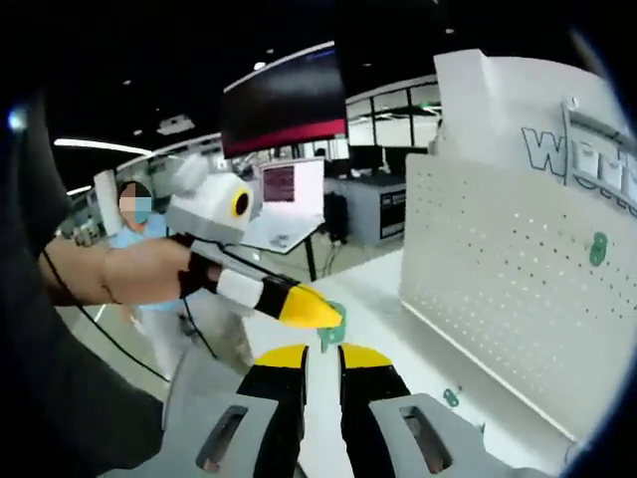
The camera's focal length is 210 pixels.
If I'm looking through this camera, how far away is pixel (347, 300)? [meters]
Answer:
0.561 meters
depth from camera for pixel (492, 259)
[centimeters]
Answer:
26.4 centimeters
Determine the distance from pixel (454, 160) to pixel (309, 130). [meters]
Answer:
0.465 meters
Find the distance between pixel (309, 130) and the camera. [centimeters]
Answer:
59.5 centimeters
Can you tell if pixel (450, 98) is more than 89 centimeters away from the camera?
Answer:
Yes
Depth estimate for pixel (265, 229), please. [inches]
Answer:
31.4 inches
